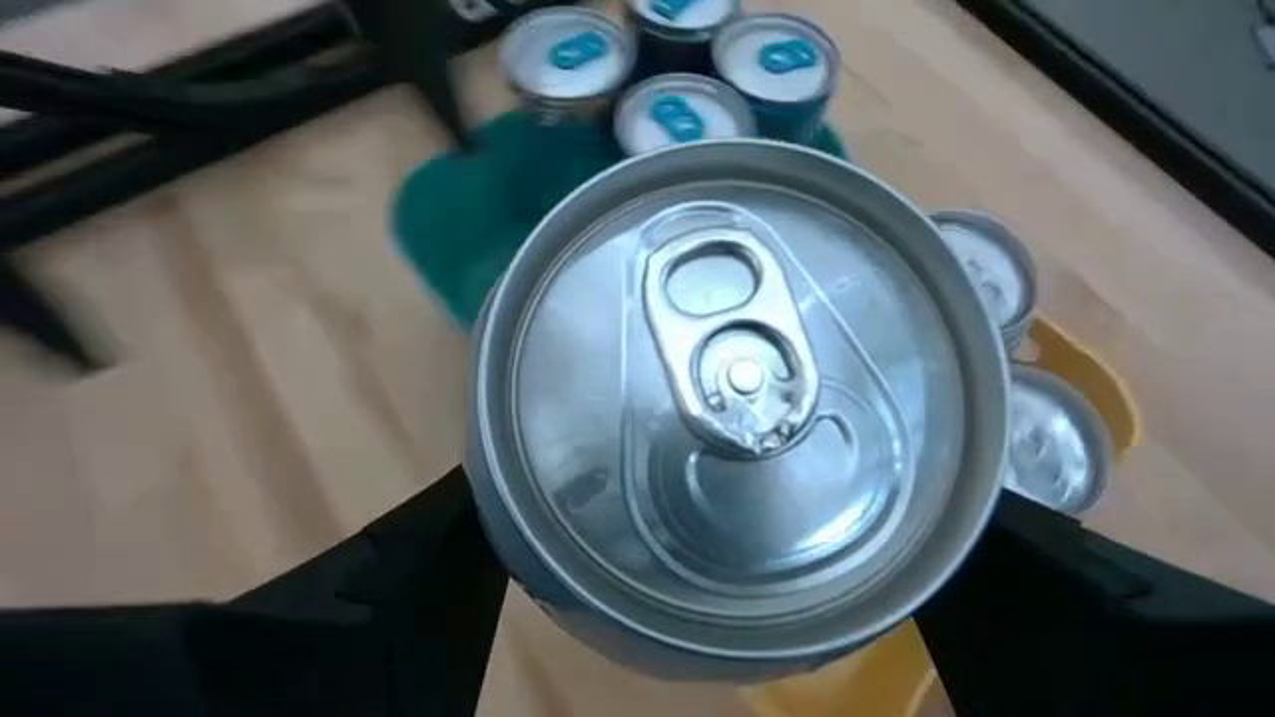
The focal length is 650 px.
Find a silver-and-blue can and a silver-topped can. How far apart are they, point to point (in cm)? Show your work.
Silver-and-blue can: pixel (777, 58), depth ≈ 27.0 cm
Silver-topped can: pixel (680, 108), depth ≈ 26.1 cm
Gap in the image plane ≈ 4.9 cm
Depth gap = 27.0 − 26.1 = 0.9 cm
Distance = √(gap in the image plane² + depth gap²) = √(4.9² + 0.9²) = 5.0 cm
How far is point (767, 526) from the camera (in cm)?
7.5
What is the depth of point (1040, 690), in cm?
7.0
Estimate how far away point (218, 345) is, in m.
0.362
